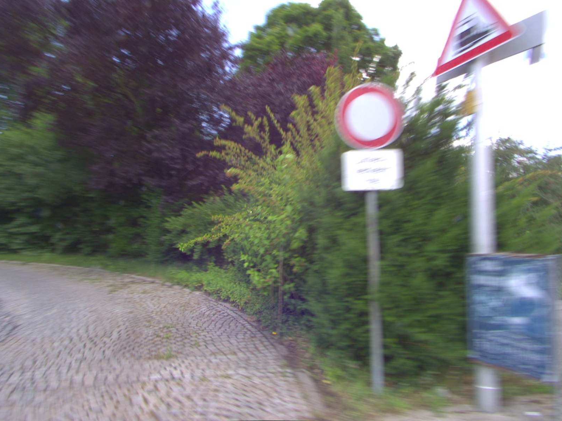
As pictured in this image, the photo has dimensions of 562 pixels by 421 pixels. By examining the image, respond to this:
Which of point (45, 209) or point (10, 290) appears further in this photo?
point (45, 209)

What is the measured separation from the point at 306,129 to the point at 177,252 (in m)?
6.89

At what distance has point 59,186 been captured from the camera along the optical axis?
12010 millimetres

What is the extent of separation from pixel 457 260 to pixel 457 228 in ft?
0.96

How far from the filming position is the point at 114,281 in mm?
8852

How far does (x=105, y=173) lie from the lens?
445 inches

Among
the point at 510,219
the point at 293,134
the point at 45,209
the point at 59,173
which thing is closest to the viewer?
the point at 510,219

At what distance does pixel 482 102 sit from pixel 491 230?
1055mm

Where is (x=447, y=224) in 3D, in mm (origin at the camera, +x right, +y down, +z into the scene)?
(1522, 124, 3216)

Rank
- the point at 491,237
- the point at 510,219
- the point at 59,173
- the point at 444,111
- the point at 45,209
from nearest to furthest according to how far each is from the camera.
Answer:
the point at 491,237 < the point at 510,219 < the point at 444,111 < the point at 59,173 < the point at 45,209

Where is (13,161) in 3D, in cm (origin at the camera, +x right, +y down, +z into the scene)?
(-1031, -182, 1295)

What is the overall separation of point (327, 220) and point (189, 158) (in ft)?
28.9

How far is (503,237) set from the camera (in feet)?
10.8

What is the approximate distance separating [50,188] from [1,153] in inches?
241

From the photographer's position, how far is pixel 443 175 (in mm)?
3576

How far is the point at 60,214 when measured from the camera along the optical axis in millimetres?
14039

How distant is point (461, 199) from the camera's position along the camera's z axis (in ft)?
11.4

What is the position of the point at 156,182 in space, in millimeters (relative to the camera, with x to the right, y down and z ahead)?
(-3875, -825, 10603)

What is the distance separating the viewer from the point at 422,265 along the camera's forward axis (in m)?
3.15

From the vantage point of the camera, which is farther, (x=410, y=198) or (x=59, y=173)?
(x=59, y=173)

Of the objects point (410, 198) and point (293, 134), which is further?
point (293, 134)

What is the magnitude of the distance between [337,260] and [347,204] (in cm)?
55

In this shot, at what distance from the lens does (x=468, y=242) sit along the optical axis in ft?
10.5
